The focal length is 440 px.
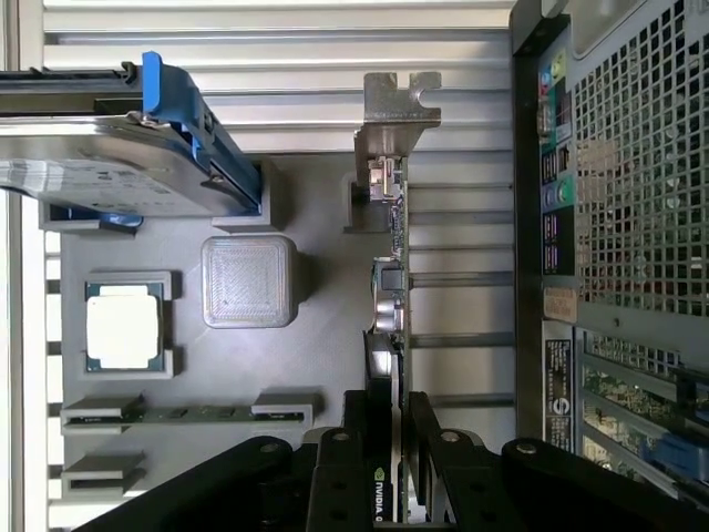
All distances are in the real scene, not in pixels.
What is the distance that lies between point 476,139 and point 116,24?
244mm

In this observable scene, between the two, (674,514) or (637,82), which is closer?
(674,514)

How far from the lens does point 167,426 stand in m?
0.254

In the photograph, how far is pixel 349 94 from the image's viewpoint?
0.281 m

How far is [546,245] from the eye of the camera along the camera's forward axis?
0.254 metres

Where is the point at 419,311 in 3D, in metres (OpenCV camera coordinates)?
(0.041, 0.026, 0.280)

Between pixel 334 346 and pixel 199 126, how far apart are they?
16.9 centimetres

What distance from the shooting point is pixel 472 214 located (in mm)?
281

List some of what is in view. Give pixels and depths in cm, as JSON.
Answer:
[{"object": "gpu", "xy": [388, 289], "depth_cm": 16.8}, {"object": "square silver processor chip", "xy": [124, 331], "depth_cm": 25.7}, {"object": "memory stick", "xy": [177, 412], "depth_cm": 26.5}]

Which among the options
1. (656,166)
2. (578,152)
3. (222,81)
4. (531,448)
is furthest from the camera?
(222,81)

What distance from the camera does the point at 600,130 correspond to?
199 millimetres

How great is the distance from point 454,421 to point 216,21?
299 mm

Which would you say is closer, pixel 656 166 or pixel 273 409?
pixel 656 166

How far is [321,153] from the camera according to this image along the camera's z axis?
10.98 inches

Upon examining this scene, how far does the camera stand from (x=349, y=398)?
6.07 inches

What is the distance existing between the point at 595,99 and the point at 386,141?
0.117 meters

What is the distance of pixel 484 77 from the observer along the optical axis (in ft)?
0.921

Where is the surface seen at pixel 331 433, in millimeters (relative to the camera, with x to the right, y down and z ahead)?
(-7, 45, 122)
